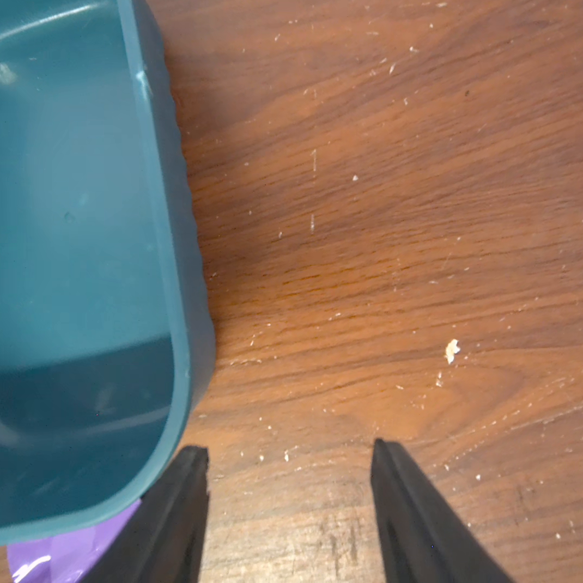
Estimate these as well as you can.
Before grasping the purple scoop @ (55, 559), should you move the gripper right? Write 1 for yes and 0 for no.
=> 0
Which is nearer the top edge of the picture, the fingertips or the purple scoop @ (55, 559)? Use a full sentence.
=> The fingertips are closer to the top edge than the purple scoop @ (55, 559).
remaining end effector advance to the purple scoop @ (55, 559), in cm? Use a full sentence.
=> Projected onto the approach axis, the distance from the fingertips to the purple scoop @ (55, 559) comes to 3.4cm.
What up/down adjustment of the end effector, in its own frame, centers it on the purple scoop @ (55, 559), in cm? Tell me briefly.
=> The gripper should go 11.3cm down.
